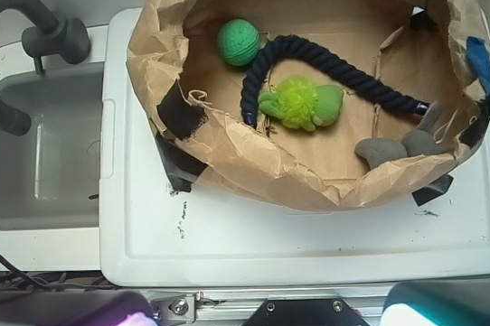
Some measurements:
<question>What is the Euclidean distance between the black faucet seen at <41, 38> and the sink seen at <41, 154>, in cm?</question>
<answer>14.7</answer>
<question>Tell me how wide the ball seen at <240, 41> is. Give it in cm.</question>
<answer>3.9</answer>
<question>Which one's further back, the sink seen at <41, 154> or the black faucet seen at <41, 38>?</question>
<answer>sink</answer>
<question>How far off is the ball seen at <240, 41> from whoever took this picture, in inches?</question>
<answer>10.4</answer>
